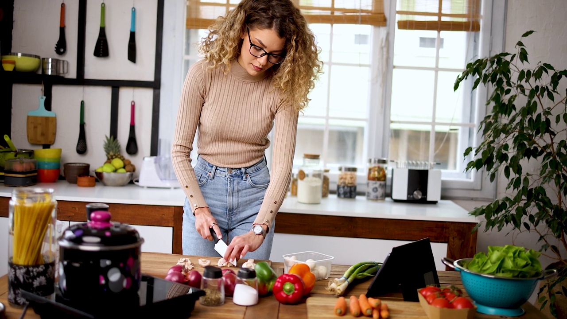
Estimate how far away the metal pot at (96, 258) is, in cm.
108.6
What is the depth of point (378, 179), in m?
3.21
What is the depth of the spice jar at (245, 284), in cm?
132.0
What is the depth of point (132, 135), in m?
3.36
